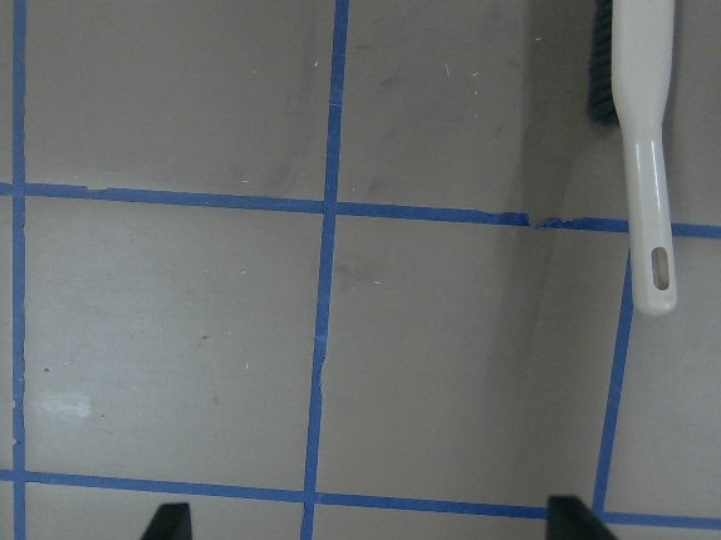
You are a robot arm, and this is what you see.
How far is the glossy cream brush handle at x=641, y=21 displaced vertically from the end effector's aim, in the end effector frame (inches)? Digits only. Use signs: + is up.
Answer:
+8.5
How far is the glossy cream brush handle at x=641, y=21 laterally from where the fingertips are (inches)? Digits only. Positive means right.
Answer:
+7.6
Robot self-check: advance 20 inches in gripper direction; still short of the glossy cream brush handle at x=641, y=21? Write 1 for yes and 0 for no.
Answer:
0
